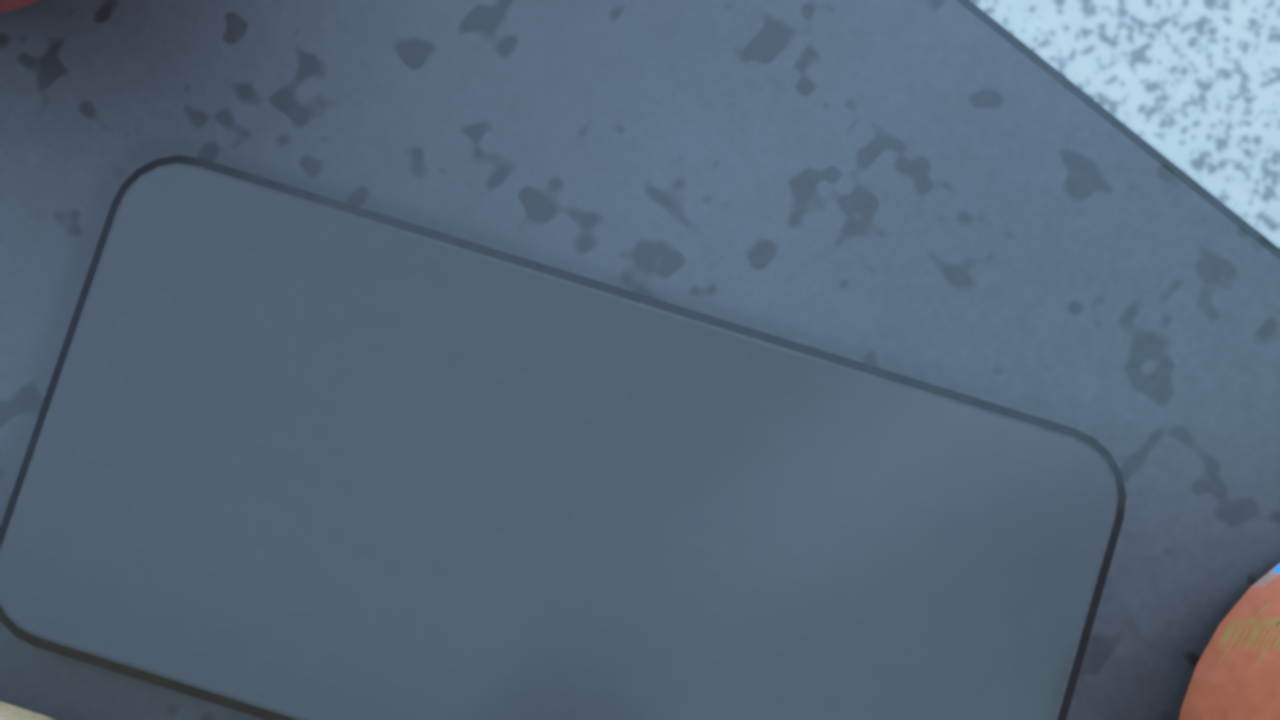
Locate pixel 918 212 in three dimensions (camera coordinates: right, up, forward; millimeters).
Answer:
(42, 22, 346)

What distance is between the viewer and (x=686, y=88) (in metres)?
0.35

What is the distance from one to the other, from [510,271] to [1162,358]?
98 millimetres

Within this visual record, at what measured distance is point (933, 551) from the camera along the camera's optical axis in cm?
33.2

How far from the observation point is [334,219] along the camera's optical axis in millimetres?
337

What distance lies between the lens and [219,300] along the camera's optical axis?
335mm

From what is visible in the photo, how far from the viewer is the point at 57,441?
13.11 inches

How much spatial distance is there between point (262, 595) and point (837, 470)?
0.277 ft

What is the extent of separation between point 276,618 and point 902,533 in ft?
0.30

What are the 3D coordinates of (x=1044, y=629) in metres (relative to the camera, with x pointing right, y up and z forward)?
(0.058, -0.039, 0.331)

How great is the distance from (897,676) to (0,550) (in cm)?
13.0

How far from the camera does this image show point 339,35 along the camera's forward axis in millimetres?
349

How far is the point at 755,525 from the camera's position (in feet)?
1.09

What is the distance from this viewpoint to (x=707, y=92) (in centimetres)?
34.8

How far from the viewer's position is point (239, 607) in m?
0.33

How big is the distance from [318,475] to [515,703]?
4.3 cm

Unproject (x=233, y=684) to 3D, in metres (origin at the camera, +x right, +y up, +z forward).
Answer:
(-0.058, -0.046, 0.329)

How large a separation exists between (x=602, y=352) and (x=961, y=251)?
56mm
